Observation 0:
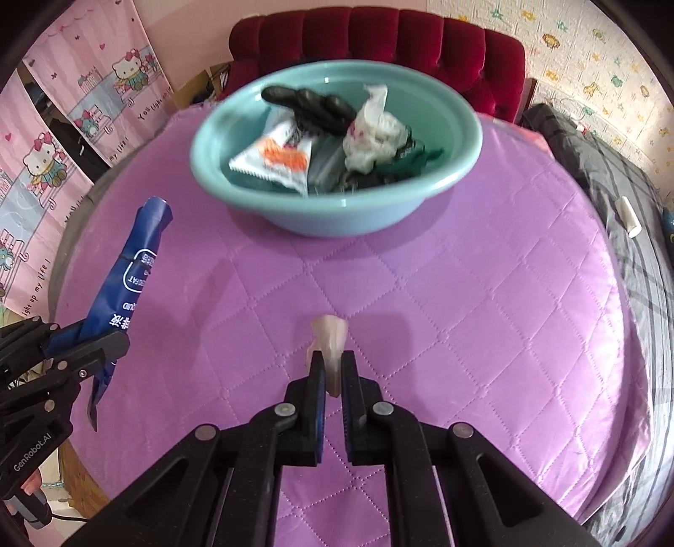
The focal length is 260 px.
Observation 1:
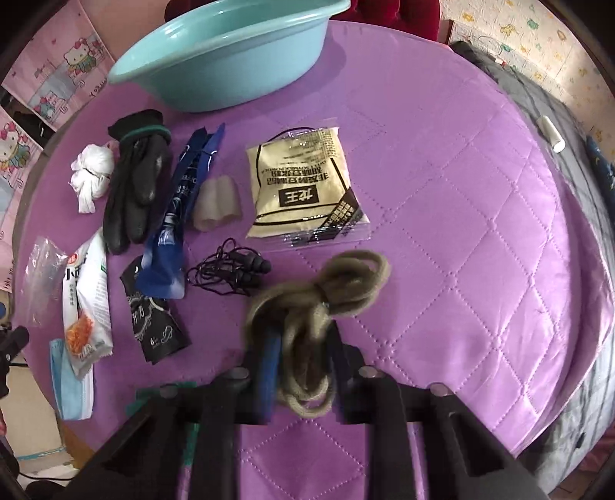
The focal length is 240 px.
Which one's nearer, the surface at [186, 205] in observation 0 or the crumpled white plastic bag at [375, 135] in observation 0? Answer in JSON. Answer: {"estimate": "crumpled white plastic bag at [375, 135] in observation 0"}
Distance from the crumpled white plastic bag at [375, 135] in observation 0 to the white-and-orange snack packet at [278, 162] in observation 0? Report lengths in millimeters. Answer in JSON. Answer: {"estimate_mm": 91}
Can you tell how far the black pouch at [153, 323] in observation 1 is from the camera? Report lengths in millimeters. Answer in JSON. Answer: {"estimate_mm": 130}
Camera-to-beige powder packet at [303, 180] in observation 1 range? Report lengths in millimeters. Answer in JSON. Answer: {"estimate_mm": 147}
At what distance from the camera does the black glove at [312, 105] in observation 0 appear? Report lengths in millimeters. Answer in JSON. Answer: {"estimate_mm": 193}
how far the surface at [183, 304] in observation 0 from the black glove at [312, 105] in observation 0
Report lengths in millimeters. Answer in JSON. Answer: {"estimate_mm": 233}
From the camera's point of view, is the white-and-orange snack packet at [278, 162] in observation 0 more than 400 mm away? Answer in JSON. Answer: {"estimate": false}
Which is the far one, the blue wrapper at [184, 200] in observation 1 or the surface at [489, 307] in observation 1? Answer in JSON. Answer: {"estimate": "blue wrapper at [184, 200] in observation 1"}
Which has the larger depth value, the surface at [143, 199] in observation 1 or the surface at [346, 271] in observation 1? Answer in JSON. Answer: {"estimate": "surface at [143, 199] in observation 1"}
